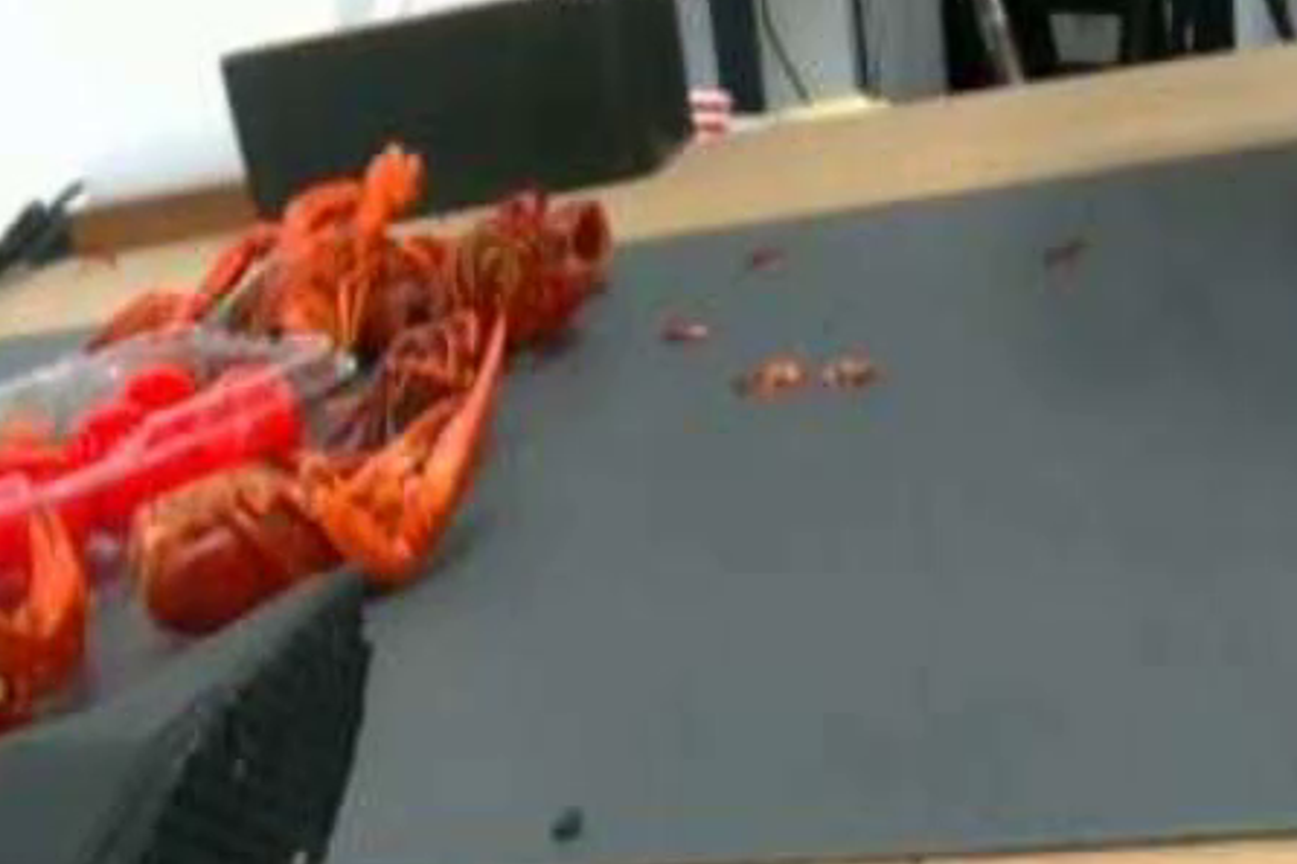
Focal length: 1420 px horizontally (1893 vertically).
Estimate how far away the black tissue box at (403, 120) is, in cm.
77.2
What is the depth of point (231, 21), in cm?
85.4
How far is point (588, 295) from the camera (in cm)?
54.6
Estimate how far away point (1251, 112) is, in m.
0.63
